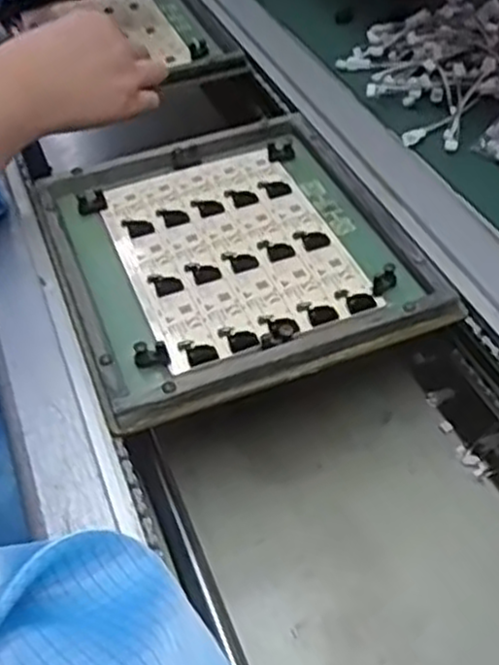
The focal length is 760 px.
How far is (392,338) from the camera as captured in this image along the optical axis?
1.400 feet

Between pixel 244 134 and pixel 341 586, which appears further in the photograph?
pixel 244 134

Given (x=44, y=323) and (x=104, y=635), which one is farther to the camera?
(x=44, y=323)

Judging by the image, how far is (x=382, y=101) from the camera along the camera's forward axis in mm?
607

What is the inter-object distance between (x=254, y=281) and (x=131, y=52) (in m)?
0.210

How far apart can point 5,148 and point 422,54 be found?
31.8cm

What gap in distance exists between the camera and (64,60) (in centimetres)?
56.4

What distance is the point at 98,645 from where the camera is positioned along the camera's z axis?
25.7 centimetres

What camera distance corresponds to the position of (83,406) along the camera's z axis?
403 mm

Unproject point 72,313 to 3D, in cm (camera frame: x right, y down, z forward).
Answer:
(-10.1, -0.9, 45.9)

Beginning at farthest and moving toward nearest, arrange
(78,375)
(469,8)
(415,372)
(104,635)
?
(469,8) > (415,372) > (78,375) > (104,635)

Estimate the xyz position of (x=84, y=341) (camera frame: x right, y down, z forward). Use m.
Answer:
(-0.090, 0.007, 0.439)

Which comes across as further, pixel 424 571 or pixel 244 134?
pixel 244 134

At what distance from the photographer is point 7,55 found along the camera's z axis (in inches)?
22.20

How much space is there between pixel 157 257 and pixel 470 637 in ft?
0.984

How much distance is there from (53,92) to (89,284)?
6.19 inches

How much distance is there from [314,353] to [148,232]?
168mm

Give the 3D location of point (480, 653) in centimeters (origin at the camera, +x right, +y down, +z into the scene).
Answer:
(12.5, 17.5, 38.6)

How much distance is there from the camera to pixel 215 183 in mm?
558

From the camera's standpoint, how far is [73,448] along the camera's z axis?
380 mm

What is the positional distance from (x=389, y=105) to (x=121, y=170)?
0.682 ft

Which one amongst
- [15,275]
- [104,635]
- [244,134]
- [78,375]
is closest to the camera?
[104,635]

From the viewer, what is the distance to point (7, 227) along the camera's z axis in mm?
536
